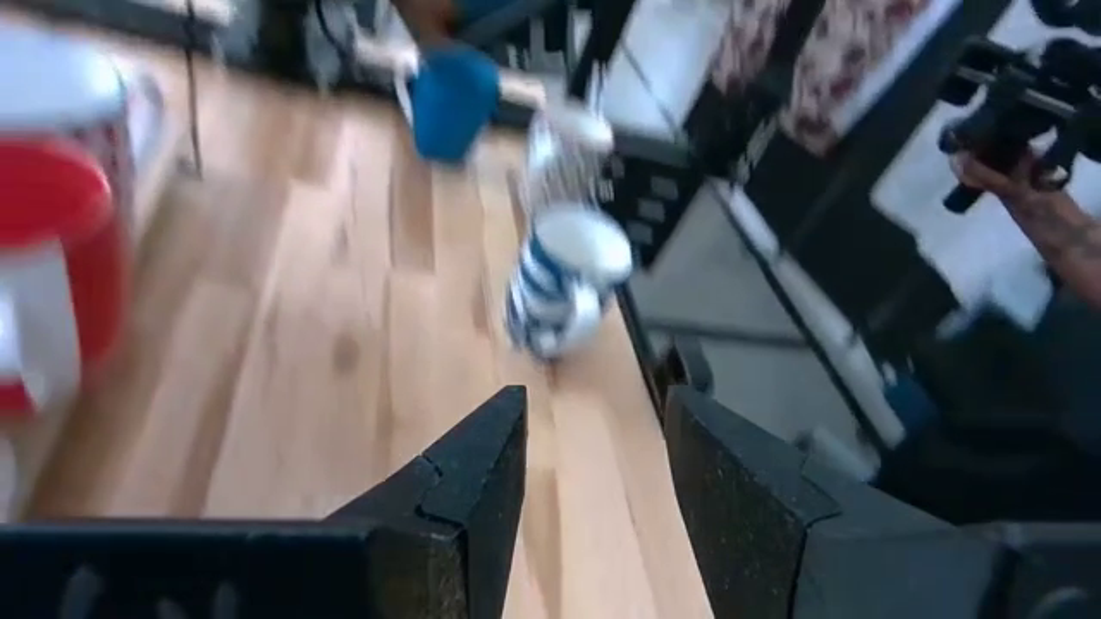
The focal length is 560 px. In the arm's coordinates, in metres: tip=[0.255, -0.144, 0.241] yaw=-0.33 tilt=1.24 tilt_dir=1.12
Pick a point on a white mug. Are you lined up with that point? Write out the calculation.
White mug: at (74, 100)
Going straight down, the gripper lands: below the picture
Error right in the picture ~ -0.230 m
Error up in the picture ~ 0.202 m
Picture right, in the arm's axes = (cos(yaw), sin(yaw)) = (cos(-0.33), sin(-0.33)) = (0.946, -0.324)
Picture up, in the arm's axes = (-sin(yaw), cos(yaw)) = (0.324, 0.946)
Move = error right * picture right + error up * picture up = -0.230 * (0.946, -0.324) + 0.202 * (0.324, 0.946) = (-0.152, 0.266) m
Target = tip + move = (0.255, -0.144) + (-0.152, 0.266) = (0.103, 0.122) m
Distance to move = sqrt((-0.152)**2 + 0.266**2) = 0.306 m
Lined up (within 0.02 m)? 0.306 >= 0.02, so no
